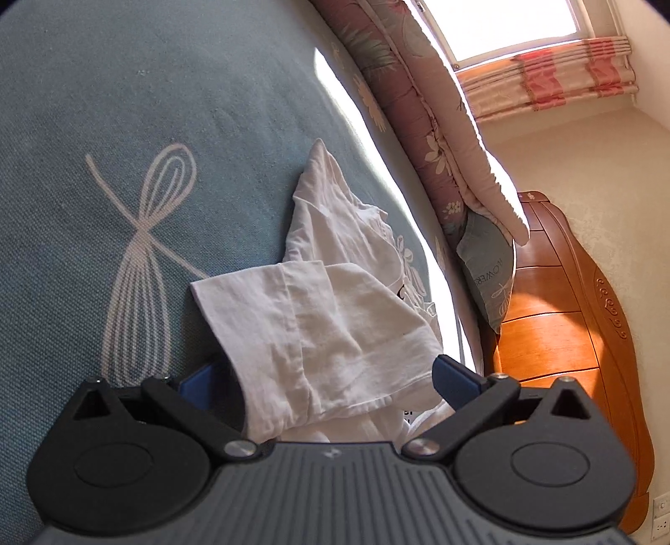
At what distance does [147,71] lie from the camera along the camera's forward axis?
4.99 inches

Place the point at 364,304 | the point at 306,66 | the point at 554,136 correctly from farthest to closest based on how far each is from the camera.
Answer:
the point at 554,136
the point at 306,66
the point at 364,304

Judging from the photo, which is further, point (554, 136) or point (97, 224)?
point (554, 136)

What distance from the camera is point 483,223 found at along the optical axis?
36.37 inches

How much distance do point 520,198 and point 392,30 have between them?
1315 millimetres

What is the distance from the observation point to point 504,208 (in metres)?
0.895

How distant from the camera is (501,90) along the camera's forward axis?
1.692 meters

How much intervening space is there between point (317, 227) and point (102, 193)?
15.7 cm

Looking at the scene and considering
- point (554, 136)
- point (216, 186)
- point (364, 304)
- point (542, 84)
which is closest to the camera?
point (216, 186)

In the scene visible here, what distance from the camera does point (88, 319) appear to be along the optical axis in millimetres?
89

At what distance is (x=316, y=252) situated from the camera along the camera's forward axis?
0.226m

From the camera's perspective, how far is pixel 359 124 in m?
0.459

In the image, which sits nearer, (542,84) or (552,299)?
(552,299)

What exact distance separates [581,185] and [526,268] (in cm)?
90.0

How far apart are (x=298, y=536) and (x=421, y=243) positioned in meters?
0.565

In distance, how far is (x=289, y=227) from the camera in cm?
22.2

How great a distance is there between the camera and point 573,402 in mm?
67

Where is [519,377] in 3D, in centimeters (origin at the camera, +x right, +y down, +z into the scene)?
(64.3, 32.2, 89.6)

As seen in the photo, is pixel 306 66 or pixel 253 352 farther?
pixel 306 66

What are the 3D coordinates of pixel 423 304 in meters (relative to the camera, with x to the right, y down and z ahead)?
(0.144, 0.033, 0.472)

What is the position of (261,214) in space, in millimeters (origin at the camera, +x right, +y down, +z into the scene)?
(-45, -45, 196)

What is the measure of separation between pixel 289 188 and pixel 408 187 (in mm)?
468

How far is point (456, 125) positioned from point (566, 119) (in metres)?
2.040
